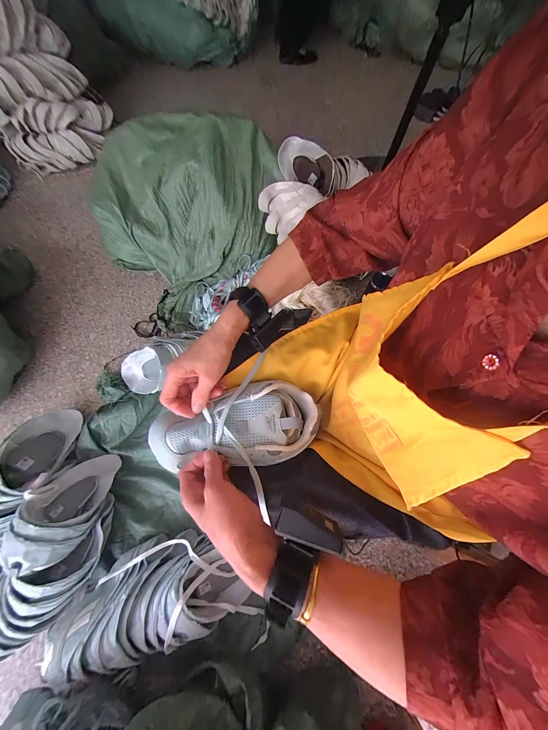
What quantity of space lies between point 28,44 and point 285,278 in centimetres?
149.1

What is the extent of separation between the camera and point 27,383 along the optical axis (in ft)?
2.682

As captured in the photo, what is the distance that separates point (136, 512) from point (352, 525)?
0.648m

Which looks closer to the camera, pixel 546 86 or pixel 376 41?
pixel 546 86

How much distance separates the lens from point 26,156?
1.104 m

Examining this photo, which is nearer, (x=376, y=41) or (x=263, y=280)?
(x=263, y=280)

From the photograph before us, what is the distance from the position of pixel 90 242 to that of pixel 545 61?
1342 millimetres

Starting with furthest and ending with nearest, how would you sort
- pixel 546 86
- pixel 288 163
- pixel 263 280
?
pixel 288 163
pixel 263 280
pixel 546 86

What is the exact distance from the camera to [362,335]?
0.302 m

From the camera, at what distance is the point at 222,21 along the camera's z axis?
70.9 cm

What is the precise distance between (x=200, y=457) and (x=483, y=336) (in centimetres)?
32.8

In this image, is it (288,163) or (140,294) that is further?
(140,294)

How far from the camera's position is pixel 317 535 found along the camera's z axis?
0.233 m

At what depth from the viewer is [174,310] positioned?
865 mm

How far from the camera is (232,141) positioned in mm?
616

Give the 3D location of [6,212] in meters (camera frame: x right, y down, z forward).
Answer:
(-1.256, -0.714, 1.091)

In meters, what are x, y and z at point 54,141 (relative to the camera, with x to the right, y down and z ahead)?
(-0.983, -0.998, 1.040)

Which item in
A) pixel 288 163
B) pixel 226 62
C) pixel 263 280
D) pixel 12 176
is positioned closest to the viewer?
pixel 263 280

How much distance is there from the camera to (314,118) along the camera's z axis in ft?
3.661

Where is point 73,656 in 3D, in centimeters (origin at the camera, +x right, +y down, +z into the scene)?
(-41.0, 59.6, 47.6)

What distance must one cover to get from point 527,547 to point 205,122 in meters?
0.925

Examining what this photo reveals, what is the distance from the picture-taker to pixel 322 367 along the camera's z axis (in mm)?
373

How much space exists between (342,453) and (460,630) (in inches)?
7.41
